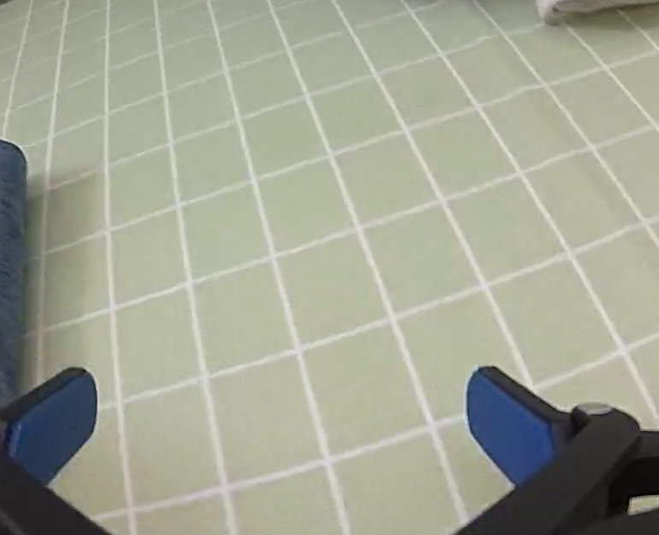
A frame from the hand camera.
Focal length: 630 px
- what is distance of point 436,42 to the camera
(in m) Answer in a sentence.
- Point 436,42 has a depth from the camera of 0.323m.
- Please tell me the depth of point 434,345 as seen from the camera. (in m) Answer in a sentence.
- Along the camera's viewing axis, point 434,345 is 0.228m out.
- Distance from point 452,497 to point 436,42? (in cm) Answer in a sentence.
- As the crow flies, point 436,42 to point 452,497 is 23.4cm.
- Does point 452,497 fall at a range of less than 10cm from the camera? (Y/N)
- N
